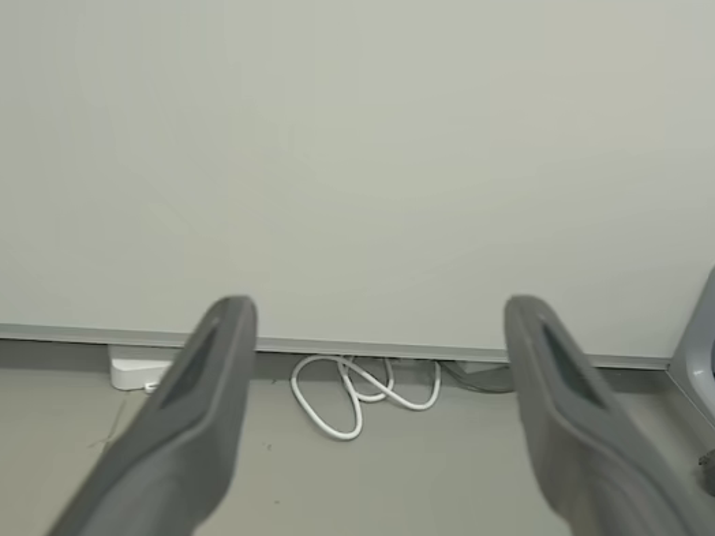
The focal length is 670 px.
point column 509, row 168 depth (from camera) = 0.730 meters.
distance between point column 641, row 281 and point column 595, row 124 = 0.230 meters.
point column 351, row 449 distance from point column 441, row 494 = 0.117 meters.
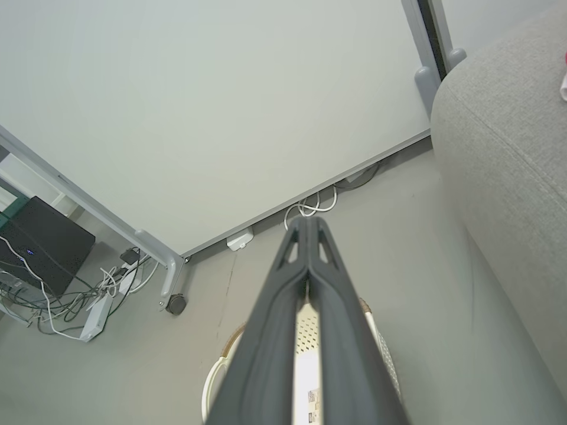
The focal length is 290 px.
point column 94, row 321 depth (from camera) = 1.218 meters.
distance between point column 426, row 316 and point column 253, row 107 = 0.595 meters.
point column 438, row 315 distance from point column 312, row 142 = 0.503 meters.
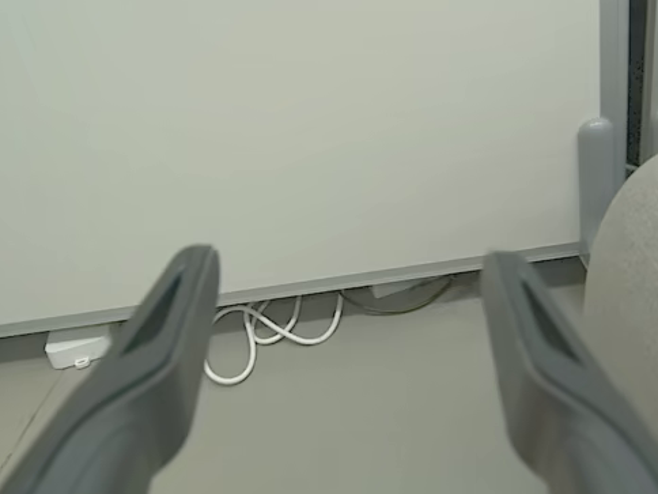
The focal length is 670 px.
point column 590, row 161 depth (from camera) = 0.748 meters.
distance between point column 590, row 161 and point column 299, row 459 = 0.469 meters.
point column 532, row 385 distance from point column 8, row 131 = 0.804 meters.
